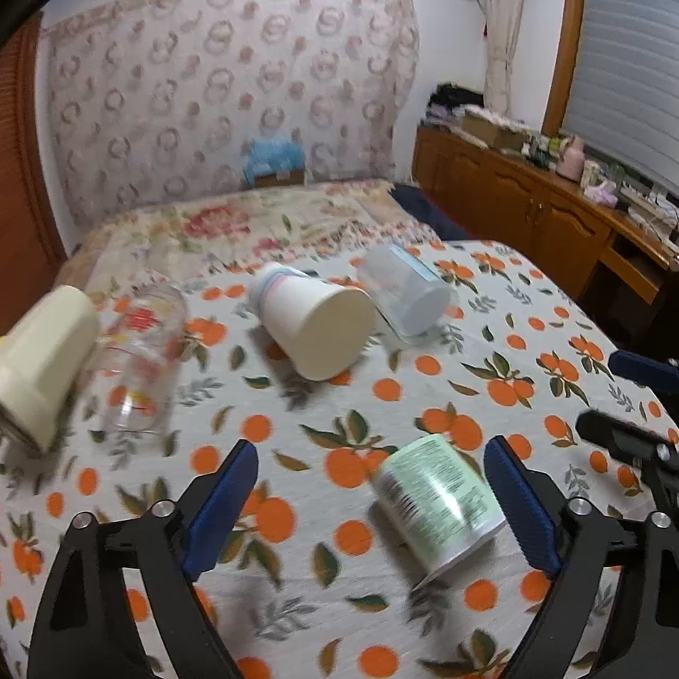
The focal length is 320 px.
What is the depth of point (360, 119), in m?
1.642
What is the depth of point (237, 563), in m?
0.139
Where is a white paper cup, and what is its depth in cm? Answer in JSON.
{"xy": [321, 324], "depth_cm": 19.9}
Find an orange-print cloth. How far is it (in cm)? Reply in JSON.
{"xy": [307, 593], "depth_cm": 13.4}
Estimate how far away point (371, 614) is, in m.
0.129
